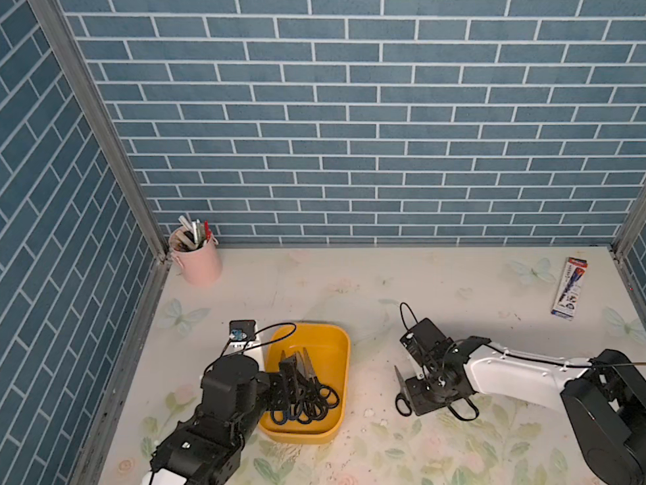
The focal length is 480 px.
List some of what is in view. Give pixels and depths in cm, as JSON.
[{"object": "pen refill package", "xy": [565, 304], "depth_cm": 110.4}, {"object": "pink metal pen holder", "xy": [204, 266], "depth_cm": 110.2}]
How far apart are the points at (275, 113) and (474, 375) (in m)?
0.665
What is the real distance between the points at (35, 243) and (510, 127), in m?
0.908
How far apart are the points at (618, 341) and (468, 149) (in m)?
0.534
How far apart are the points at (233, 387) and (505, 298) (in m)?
0.737
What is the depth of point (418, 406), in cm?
85.9
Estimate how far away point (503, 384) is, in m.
0.636
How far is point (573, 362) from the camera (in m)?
0.568
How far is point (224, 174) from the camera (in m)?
1.102
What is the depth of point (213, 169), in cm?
109.3
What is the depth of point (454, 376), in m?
0.708
